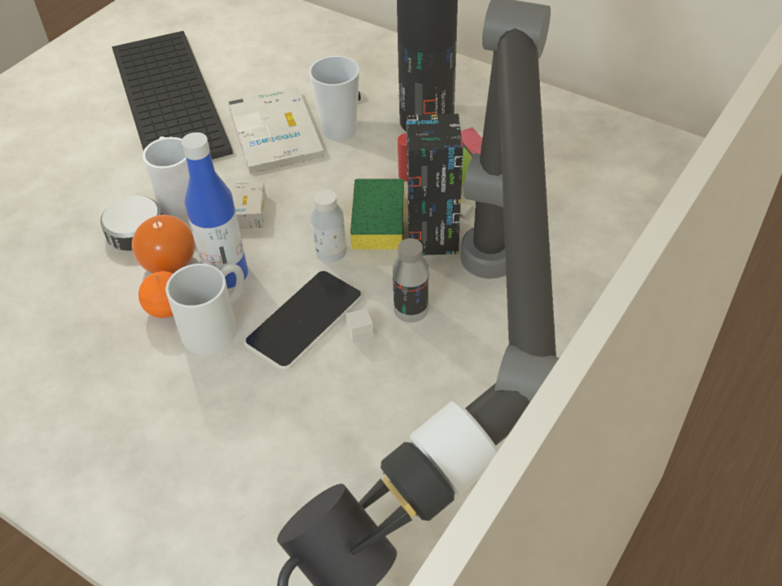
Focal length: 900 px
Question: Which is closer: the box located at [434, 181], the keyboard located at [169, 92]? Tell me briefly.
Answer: The box is in front.

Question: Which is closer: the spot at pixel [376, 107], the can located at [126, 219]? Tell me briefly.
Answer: The can located at [126, 219] is in front.

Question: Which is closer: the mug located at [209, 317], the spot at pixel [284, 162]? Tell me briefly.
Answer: The mug located at [209, 317] is in front.

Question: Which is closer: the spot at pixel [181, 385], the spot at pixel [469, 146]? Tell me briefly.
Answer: The spot at pixel [181, 385] is in front.

